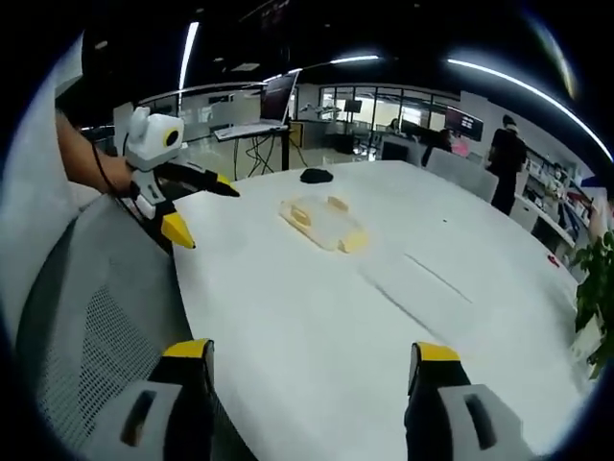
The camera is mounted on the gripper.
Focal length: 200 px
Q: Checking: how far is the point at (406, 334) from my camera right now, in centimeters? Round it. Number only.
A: 21
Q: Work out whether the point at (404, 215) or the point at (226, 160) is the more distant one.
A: point at (226, 160)
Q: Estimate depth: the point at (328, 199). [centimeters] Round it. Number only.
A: 44
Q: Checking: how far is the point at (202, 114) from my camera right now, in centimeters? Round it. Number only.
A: 406
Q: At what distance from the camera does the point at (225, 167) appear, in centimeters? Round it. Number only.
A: 305
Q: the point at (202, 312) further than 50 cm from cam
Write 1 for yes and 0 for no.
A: 0
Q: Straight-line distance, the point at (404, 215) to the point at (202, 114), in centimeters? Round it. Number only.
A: 584
